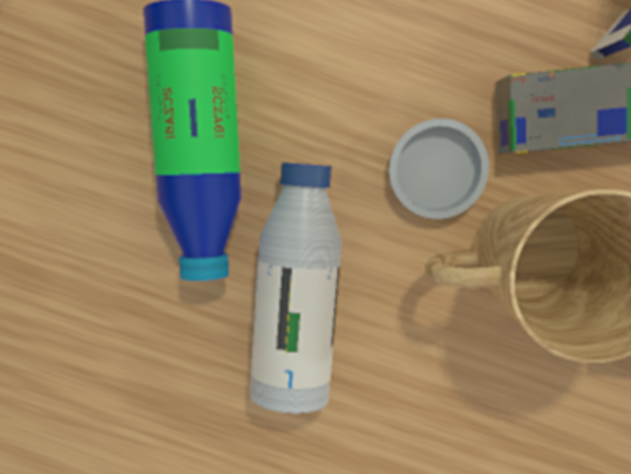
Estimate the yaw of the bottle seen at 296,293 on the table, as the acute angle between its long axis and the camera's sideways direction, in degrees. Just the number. 86
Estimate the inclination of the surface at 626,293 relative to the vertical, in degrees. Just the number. 4
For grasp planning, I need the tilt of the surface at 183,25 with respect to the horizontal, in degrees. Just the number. 5
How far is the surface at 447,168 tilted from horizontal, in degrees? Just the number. 0
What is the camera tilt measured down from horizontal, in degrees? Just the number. 84
